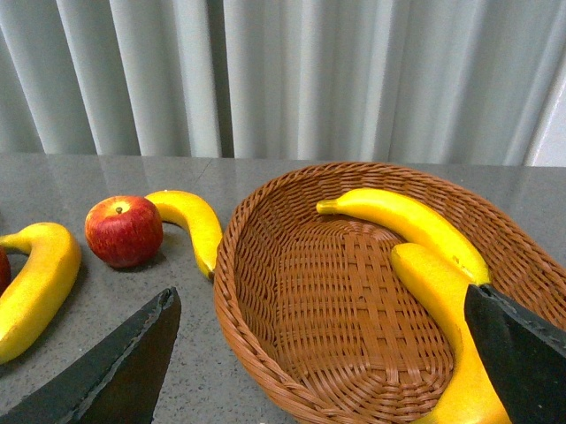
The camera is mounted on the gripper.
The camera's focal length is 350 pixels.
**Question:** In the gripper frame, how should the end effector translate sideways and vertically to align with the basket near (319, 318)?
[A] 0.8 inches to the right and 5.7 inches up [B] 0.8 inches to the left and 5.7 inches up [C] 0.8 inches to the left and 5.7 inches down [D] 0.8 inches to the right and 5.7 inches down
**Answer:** [D]

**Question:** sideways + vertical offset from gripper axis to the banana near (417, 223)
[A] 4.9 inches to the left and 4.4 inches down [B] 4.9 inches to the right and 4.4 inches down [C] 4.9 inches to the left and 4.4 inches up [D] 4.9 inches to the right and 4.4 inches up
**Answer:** [B]

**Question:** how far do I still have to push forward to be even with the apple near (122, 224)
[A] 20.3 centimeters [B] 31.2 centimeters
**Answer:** [A]

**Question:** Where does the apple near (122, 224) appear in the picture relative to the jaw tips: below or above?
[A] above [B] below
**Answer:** [A]

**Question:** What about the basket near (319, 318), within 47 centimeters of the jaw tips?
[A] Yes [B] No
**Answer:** [A]

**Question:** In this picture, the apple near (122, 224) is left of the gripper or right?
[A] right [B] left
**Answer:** [B]

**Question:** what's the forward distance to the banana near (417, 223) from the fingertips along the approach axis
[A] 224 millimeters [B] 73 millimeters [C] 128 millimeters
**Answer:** [A]

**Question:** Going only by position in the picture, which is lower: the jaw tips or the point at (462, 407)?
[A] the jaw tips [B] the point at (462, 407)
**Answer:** [B]

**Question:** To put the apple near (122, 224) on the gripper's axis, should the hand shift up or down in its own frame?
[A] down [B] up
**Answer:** [A]

